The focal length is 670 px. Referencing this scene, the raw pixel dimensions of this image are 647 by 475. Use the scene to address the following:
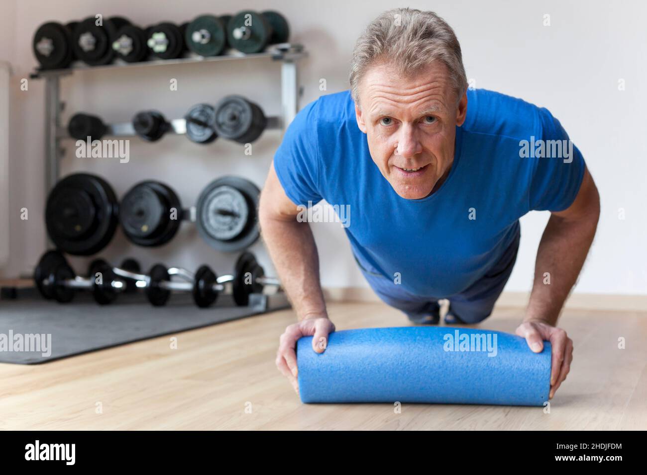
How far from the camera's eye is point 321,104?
151 centimetres

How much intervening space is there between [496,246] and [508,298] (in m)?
1.73

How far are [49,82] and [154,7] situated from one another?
762mm

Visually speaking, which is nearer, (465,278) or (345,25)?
(465,278)

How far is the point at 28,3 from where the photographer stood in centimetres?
427

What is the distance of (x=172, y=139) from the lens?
393 centimetres

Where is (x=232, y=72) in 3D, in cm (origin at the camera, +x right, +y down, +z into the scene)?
(-51, -93, 377)

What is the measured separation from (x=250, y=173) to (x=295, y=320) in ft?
3.84

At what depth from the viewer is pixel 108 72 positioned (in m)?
4.05

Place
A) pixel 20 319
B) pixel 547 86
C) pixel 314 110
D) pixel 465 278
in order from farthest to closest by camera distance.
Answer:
pixel 547 86, pixel 20 319, pixel 465 278, pixel 314 110

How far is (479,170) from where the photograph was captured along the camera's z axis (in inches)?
55.4

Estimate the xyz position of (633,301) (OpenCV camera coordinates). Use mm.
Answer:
(1463, 304, 3160)

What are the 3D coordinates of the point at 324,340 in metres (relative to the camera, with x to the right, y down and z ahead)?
(0.00, 0.22, 1.41)

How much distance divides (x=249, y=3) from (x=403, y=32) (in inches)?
111

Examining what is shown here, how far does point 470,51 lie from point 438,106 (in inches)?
91.9

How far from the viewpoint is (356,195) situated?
146 cm

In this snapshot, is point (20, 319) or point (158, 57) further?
point (158, 57)

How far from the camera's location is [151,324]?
265cm

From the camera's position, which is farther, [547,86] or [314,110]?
[547,86]

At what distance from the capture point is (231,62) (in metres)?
3.78

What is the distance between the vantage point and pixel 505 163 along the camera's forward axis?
1.40 metres

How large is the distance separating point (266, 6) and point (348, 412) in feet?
9.52
